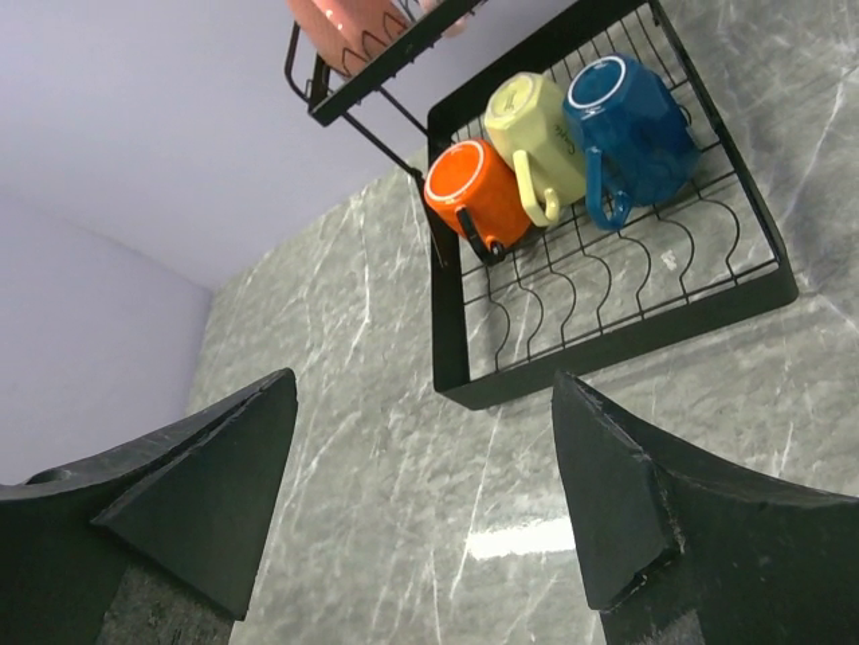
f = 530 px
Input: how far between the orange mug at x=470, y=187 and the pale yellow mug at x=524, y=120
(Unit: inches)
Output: 3.0 inches
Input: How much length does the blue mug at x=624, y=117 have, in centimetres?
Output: 12.4 centimetres
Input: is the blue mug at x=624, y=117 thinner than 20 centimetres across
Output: yes
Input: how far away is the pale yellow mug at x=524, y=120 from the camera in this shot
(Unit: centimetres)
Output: 44.2 centimetres
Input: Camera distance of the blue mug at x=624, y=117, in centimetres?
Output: 38.5 centimetres
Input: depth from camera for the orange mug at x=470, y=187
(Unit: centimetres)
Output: 48.8 centimetres
